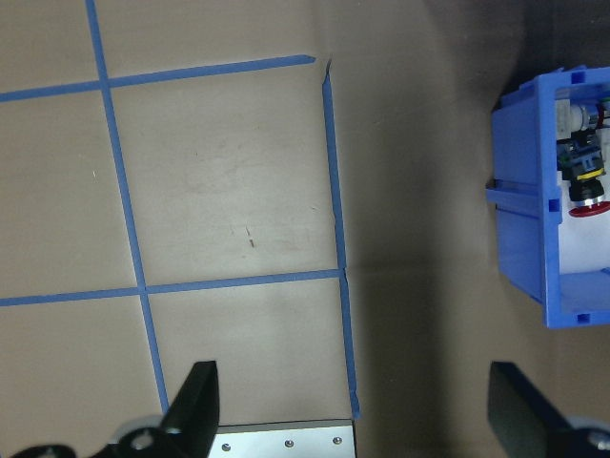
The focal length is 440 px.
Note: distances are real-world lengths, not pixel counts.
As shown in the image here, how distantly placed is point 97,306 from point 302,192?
0.857ft

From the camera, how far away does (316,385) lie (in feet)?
1.626

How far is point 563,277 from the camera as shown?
436 millimetres

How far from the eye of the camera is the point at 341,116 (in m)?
0.437

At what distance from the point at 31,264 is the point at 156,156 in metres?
0.188

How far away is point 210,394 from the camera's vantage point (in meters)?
0.132

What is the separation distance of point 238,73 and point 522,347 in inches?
16.21

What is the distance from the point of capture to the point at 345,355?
1.594ft

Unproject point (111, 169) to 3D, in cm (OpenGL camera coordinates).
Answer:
(-20.4, 6.2, -45.7)

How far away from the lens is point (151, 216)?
1.527ft

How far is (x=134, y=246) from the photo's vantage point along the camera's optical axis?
47.3 centimetres

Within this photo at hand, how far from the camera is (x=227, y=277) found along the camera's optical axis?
0.475 m

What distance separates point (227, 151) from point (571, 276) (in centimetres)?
36.6

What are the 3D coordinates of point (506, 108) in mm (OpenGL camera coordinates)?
(175, 107, -390)

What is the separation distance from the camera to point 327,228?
1.508 ft

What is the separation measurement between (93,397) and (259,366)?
19.9 centimetres

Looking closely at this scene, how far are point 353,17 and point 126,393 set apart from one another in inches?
18.63

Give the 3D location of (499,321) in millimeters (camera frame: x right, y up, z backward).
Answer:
(203, -98, -470)
